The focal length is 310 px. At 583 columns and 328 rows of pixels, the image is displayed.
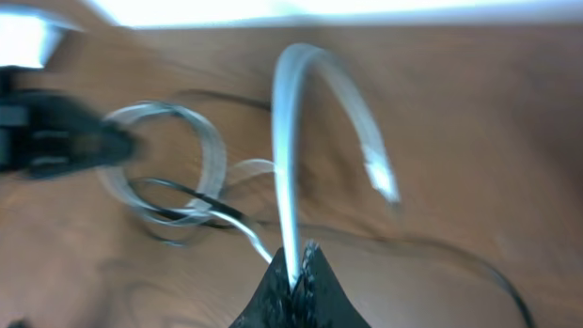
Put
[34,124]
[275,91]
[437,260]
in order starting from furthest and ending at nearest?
[275,91], [437,260], [34,124]

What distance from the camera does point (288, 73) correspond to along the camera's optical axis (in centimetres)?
53.9

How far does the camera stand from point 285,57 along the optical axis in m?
0.558

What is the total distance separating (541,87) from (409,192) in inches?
7.56

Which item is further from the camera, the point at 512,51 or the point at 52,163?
the point at 512,51

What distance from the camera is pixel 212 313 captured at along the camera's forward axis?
42.7 centimetres

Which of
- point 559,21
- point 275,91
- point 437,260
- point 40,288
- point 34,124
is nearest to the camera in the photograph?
point 34,124

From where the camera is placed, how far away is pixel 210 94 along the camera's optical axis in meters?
0.614

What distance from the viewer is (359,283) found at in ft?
1.171

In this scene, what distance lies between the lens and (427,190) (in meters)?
0.363

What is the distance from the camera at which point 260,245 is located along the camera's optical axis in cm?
43.3

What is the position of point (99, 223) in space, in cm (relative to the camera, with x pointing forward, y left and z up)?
(61.5, 39.1, -12.0)

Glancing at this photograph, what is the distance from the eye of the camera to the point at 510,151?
13.36 inches

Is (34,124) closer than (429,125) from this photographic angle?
Yes

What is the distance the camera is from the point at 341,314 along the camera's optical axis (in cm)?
5.8

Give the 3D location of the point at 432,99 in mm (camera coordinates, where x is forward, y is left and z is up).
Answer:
(404, -187, 86)

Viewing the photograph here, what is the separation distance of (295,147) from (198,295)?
264 mm

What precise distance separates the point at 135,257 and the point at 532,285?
0.562m

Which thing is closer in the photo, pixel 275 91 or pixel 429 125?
pixel 429 125

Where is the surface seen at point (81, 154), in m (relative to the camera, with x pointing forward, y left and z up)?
(0.252, 0.175, 0.008)

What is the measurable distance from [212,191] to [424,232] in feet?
1.077

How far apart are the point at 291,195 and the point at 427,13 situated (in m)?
0.342

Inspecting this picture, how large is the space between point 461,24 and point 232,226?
0.442m
